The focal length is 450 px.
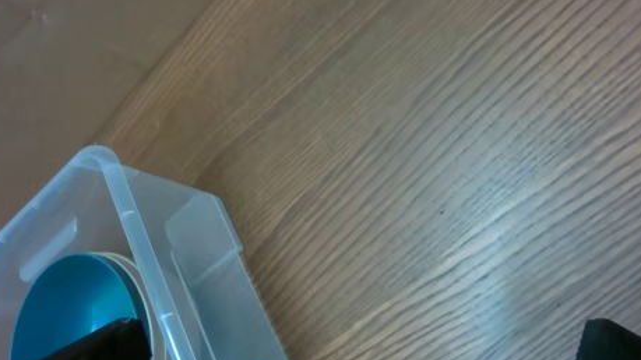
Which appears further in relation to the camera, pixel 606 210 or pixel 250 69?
pixel 250 69

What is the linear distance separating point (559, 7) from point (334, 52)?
0.194 m

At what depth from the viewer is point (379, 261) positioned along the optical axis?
0.374 meters

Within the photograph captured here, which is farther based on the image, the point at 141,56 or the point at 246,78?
the point at 141,56

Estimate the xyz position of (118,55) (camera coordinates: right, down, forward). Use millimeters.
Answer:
(-219, -136, 509)

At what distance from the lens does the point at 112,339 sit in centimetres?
8.6

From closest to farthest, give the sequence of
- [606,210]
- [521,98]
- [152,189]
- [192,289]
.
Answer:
[606,210] → [521,98] → [152,189] → [192,289]

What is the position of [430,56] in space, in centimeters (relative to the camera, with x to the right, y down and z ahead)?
(9.4, -10.5, 37.7)

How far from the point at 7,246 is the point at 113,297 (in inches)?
3.94

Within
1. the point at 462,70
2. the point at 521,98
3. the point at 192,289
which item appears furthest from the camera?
the point at 192,289

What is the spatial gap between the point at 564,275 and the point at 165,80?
1.486ft

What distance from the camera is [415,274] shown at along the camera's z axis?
1.172 feet

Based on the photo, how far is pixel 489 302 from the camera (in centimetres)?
32.7

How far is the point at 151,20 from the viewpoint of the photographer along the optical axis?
49.7 centimetres

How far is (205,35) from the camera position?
51.0 centimetres

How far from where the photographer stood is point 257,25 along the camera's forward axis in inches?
18.72

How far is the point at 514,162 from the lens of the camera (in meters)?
0.332

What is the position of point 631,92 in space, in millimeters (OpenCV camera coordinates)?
(218, -61, 299)

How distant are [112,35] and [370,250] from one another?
35.0cm

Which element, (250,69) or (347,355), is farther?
(250,69)

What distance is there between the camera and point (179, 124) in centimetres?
51.0

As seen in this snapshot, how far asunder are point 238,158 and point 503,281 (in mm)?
274

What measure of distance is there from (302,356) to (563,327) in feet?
0.700
